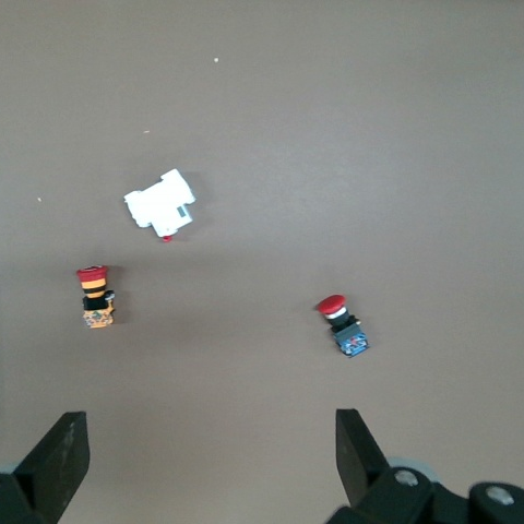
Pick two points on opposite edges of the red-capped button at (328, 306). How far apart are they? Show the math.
True span ≈ 3.6 cm
Edge pixels: (320, 312), (343, 297)
Span in pixels = √((343 - 320)² + (312 - 297)²) = 27 px
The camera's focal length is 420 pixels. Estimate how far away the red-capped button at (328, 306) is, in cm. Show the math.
Depth = focal length · true span / span in pixels = 420 · 3.6 / 27 = 56.0 cm
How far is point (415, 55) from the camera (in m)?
0.54
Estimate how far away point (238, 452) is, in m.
0.59
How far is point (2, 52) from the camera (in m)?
0.53
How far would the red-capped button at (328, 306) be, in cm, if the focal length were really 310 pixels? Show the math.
Depth = focal length · true span / span in pixels = 310 · 3.6 / 27 = 41.3 cm
